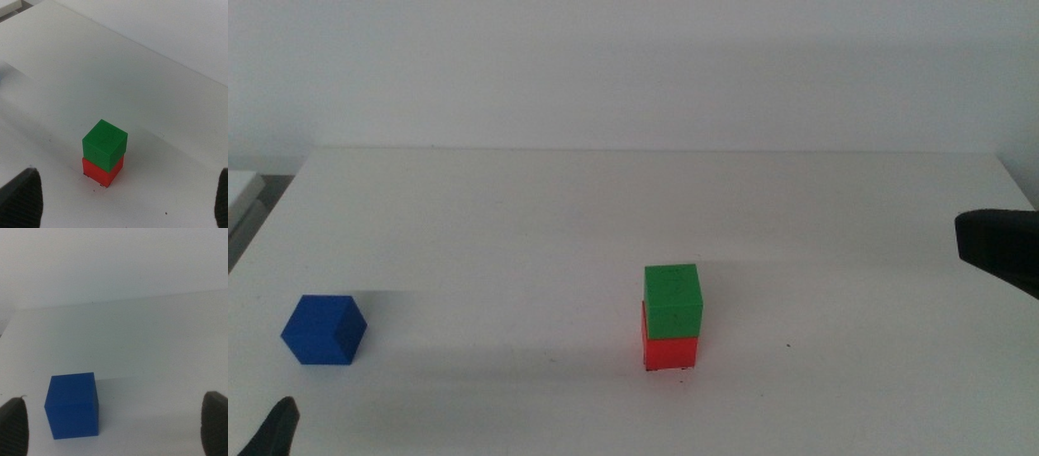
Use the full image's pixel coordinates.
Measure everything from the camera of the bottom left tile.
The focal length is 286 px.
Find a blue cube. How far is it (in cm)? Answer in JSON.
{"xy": [72, 404], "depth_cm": 28.7}
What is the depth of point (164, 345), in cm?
45.6
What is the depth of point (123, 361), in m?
0.43
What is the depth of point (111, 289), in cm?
60.9
